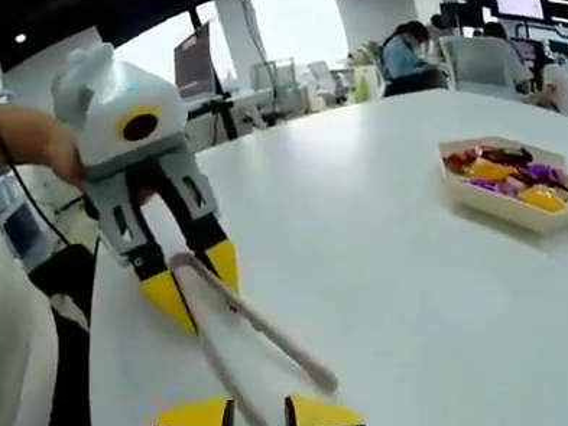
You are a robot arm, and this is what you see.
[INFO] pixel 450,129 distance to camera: 52.5 cm
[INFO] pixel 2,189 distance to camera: 176.9 cm
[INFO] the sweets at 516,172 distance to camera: 27.5 cm
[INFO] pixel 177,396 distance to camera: 15.4 cm
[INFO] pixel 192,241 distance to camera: 21.2 cm
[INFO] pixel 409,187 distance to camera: 33.7 cm
